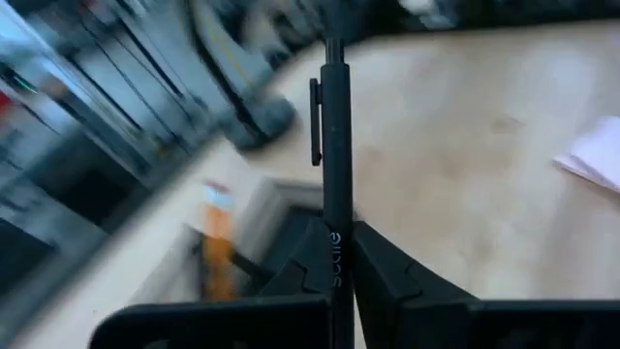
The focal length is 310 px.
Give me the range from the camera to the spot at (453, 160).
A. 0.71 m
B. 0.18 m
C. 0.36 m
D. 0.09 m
C.
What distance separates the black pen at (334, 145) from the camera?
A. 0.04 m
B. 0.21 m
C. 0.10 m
C.
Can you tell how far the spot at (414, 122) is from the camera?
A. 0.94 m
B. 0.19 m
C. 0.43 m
C.
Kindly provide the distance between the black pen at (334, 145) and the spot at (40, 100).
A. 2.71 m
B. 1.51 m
A.
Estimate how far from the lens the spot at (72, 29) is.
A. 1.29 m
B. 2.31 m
B.
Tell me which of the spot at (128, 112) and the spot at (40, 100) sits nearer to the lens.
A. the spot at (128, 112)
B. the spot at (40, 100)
B.
